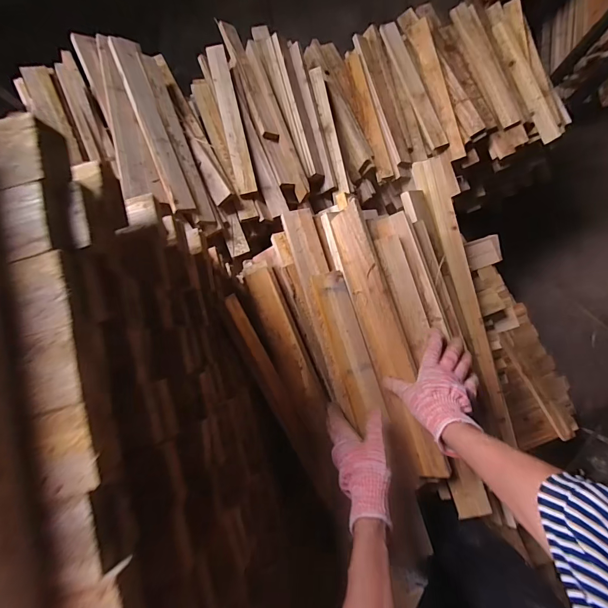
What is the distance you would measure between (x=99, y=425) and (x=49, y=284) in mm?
97

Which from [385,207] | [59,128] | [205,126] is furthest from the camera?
[385,207]

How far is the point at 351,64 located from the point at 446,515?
134.5 cm

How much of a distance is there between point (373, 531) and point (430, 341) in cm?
28.1

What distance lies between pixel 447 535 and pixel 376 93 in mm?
1249

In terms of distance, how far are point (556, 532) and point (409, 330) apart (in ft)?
1.094

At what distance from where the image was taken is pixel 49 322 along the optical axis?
222 millimetres

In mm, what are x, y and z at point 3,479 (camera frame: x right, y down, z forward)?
(-171, 100, 196)

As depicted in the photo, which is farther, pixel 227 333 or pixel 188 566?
pixel 227 333

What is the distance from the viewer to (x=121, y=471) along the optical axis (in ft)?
0.791

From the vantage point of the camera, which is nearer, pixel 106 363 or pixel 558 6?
pixel 106 363

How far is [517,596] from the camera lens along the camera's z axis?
41.4 centimetres

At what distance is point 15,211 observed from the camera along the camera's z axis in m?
0.233

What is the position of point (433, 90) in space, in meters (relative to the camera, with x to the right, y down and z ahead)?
(0.442, -0.728, 1.173)

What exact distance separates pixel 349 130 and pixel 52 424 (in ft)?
3.806

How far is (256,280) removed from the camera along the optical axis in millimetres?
637

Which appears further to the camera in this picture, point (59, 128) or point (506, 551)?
point (59, 128)

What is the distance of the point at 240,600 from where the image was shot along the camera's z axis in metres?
0.333

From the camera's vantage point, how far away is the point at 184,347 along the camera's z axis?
38.0 centimetres

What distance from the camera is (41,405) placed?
0.711ft

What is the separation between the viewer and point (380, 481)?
42.6 cm

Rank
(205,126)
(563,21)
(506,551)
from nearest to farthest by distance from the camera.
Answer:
1. (506,551)
2. (205,126)
3. (563,21)

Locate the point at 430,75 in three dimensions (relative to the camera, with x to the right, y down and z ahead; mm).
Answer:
(432, -781, 1174)
